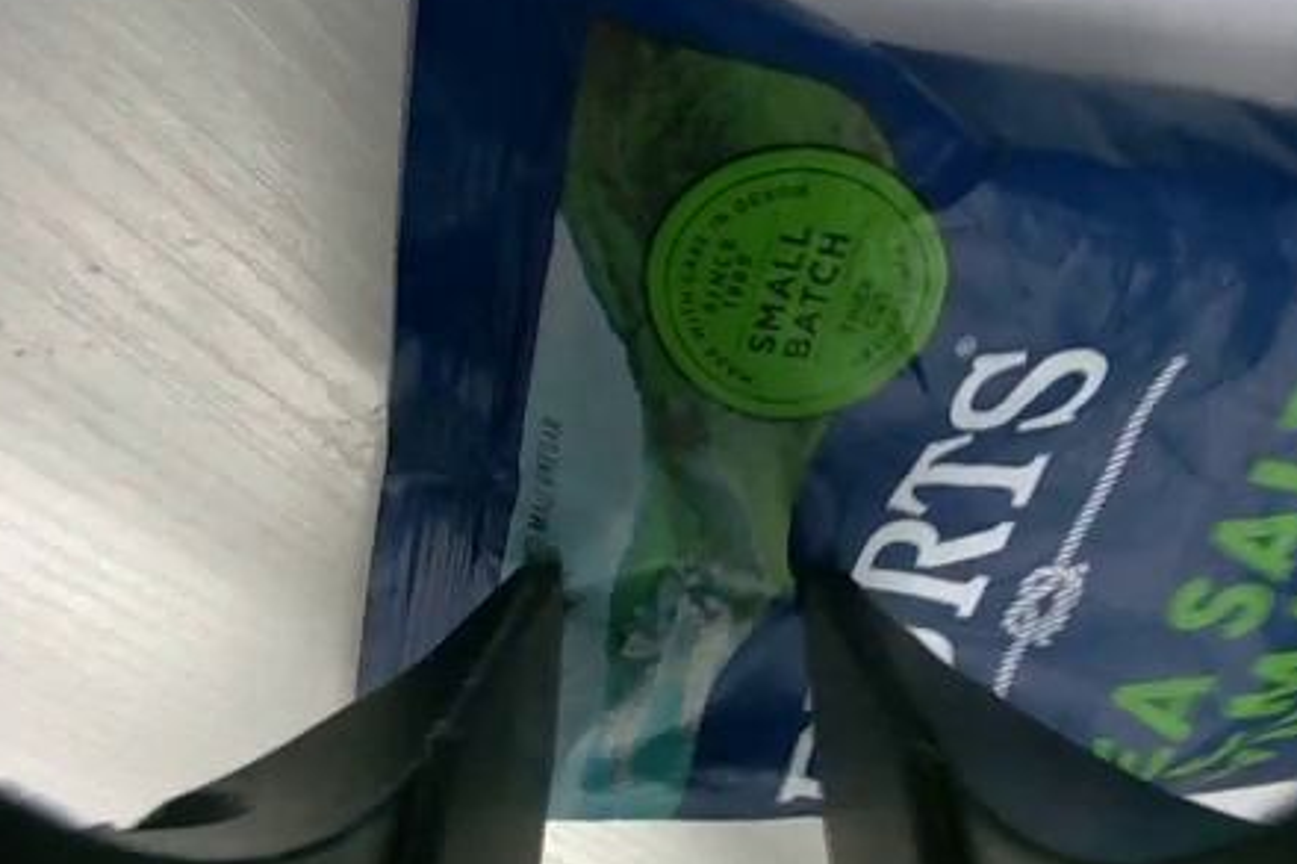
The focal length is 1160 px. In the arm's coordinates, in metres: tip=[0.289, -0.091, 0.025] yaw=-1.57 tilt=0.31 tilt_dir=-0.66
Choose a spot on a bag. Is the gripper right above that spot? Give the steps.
Bag: pixel (1195, 411)
Spot straight below the gripper: (678, 590)
Error right in the image ≈ 0.059 m
Error up in the image ≈ 0.027 m
Image right, in the arm's axes = (cos(yaw), sin(yaw)) = (cos(-1.57), sin(-1.57)) = (0.001, -1.000)
Image up, in the arm's axes = (-sin(yaw), cos(yaw)) = (1.000, 0.001)
Move = error right × image right + error up × image up = 0.059 × (0.001, -1.000) + 0.027 × (1.000, 0.001) = (0.027, -0.059) m
Goal = tip + move = (0.289, -0.091) + (0.027, -0.059) = (0.316, -0.150) m
Distance to move = √(0.027² + (-0.059)²) = 0.065 m
Lined up (within 0.02 m)? 0.065 ≥ 0.02, so no
